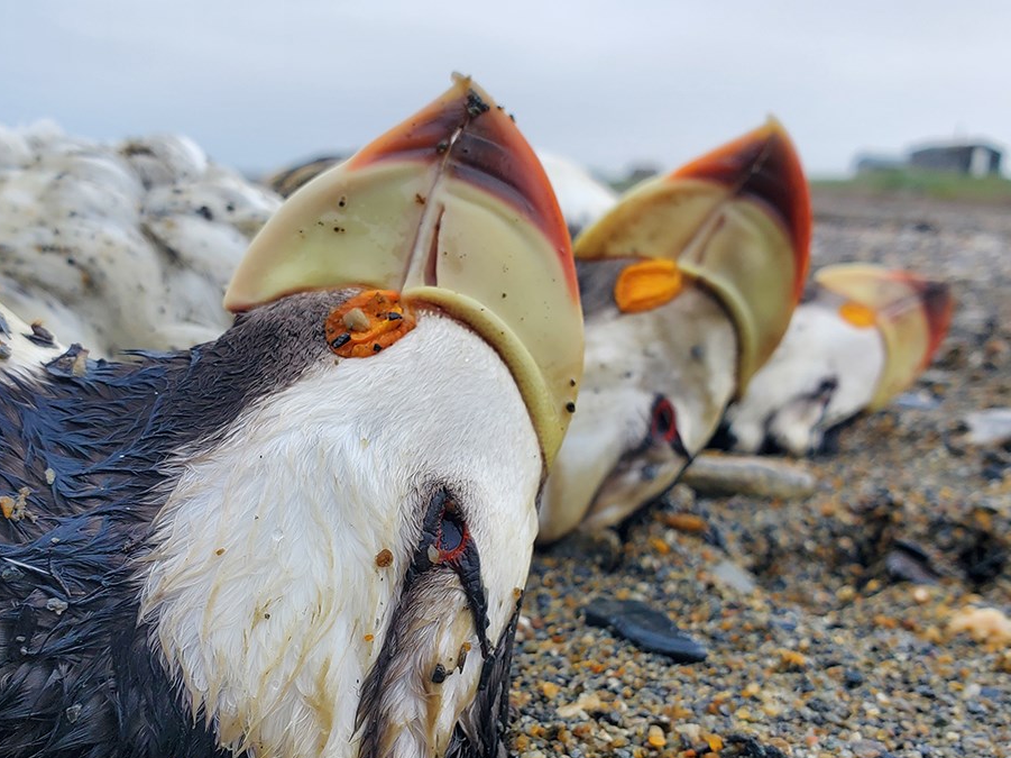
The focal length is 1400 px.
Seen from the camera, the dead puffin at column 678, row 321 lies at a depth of 247 mm.
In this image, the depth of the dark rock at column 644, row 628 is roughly 221 mm.
